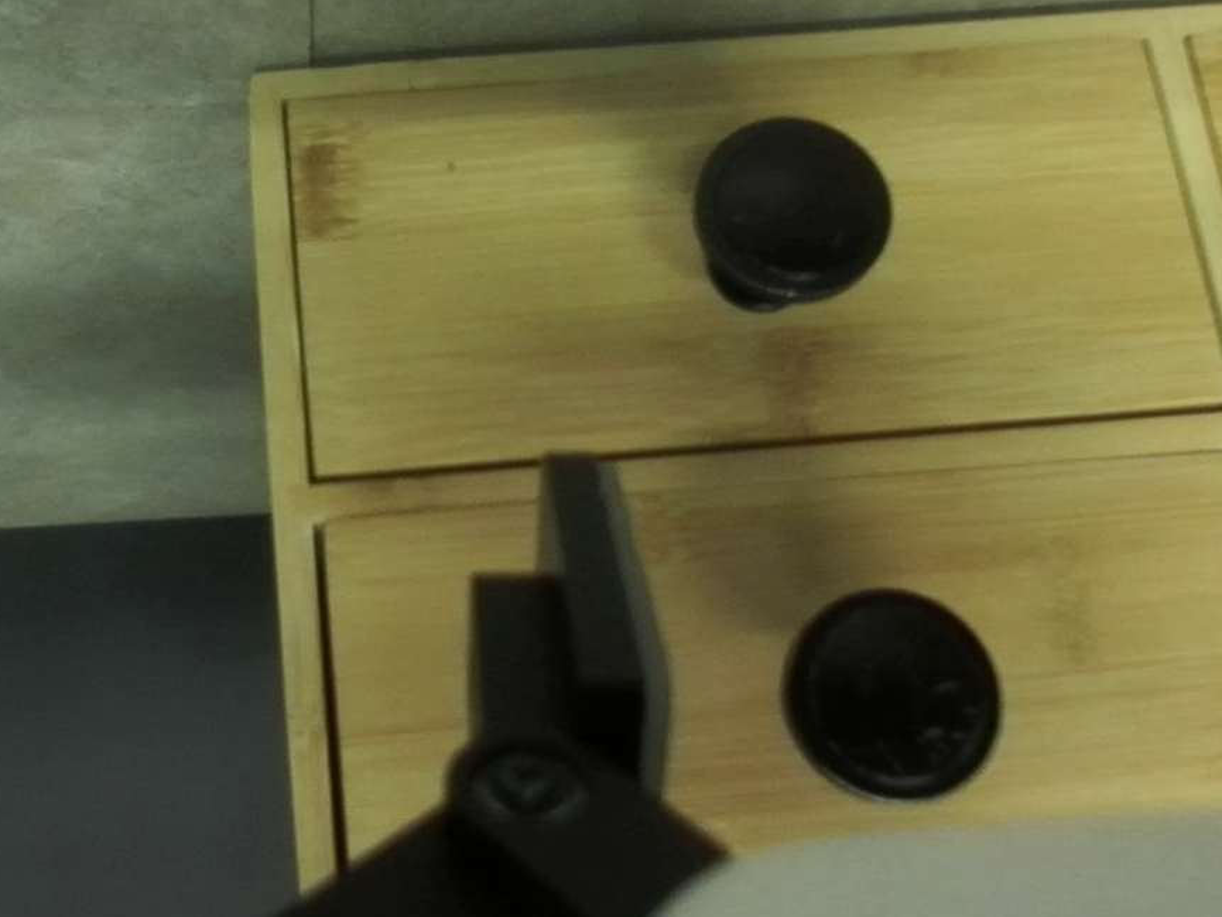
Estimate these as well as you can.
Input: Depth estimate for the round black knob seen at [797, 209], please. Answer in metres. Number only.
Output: 0.233
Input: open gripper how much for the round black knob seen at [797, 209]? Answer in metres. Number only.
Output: 0.031
